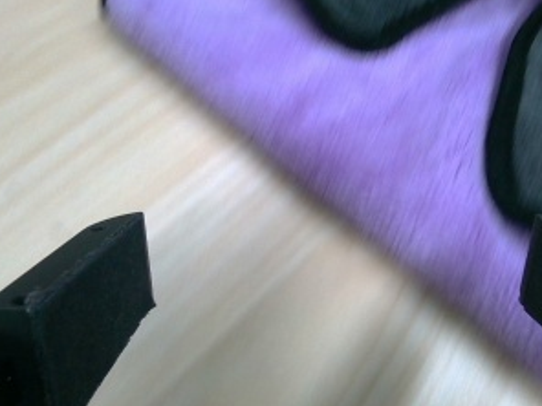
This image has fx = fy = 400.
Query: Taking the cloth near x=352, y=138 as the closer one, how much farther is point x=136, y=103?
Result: 2.9 centimetres
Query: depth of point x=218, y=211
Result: 14.8 centimetres
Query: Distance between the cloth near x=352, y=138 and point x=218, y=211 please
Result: 5.6 centimetres
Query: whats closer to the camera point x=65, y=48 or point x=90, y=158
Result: point x=90, y=158
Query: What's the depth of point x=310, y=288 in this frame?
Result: 13.4 centimetres
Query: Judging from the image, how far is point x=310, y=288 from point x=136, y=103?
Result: 10.7 centimetres
